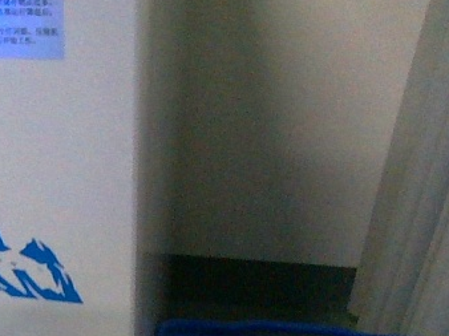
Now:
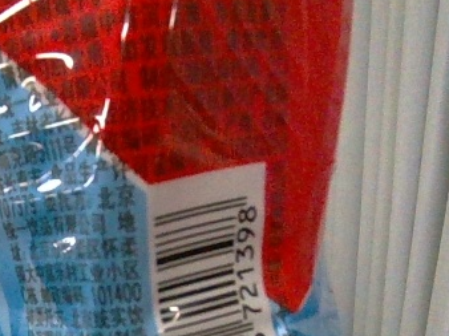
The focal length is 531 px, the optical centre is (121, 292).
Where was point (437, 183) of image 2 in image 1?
out of view
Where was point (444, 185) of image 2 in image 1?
out of view
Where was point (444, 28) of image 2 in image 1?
out of view
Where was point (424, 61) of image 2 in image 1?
out of view
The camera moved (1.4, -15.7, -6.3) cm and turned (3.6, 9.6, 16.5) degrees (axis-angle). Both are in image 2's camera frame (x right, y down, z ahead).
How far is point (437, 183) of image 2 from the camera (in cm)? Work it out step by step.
Match in image 1: out of view, so can't triangulate
Estimated depth ≈ 42.8 cm
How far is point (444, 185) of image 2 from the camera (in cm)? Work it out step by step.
Match in image 1: out of view, so can't triangulate
Estimated depth ≈ 42.3 cm
